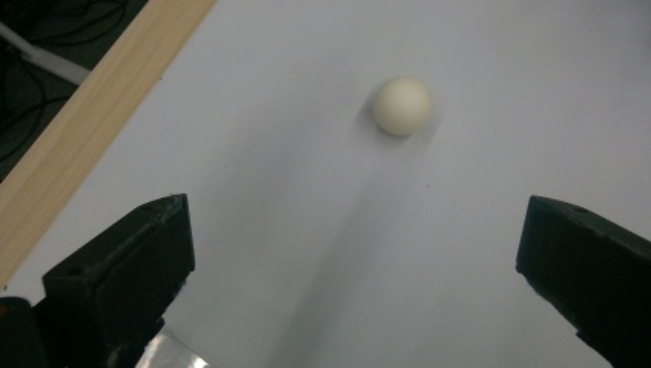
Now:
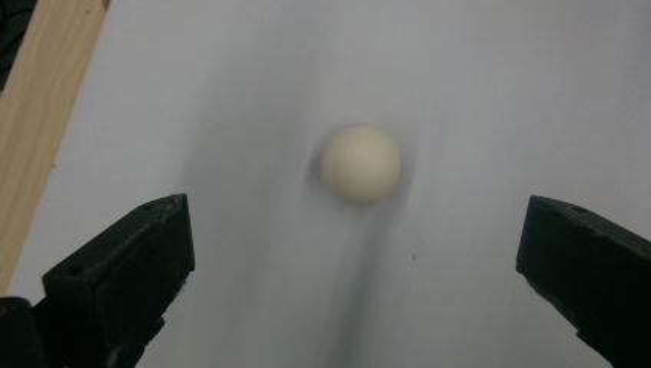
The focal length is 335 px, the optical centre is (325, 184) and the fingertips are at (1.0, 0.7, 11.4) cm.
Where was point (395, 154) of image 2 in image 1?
[428, 101]
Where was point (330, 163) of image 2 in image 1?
[378, 106]
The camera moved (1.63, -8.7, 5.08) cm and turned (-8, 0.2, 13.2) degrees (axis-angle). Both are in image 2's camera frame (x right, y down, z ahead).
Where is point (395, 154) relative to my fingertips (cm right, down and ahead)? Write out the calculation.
In image 1: (428, 101)
Lens distortion: small
With the camera's turn undone = (428, 101) rotated by (8, -0.2, -13.2) degrees = (404, 27)
Parallax in y = 27 - 154 = -127 px
Pixels from centre = 27 - 184 = -157 px
Depth = (focal length × move down - pixels from centre × move ahead) / parallax = (335 × (-8.7) - (-157) × 5.08) / (-127) = (-2914.5 - (-797.56)) / (-127) = -2116.94 / (-127) = 16.7 cm
Right of the camera = (x - centre x) × depth / focal length = (395 - 325) × 16.7 / 335 = 3.5 cm
Down from the camera = (y - centre y) × depth / focal length = (154 - 184) × 16.7 / 335 = -1.5 cm
From the fingertips = (right, down, depth) - fingertips = (3.5, -1.5, 16.7) - (1.0, 0.7, 11.4) = (2.5, -2.2, 5.3) cm
Between the fingers? no
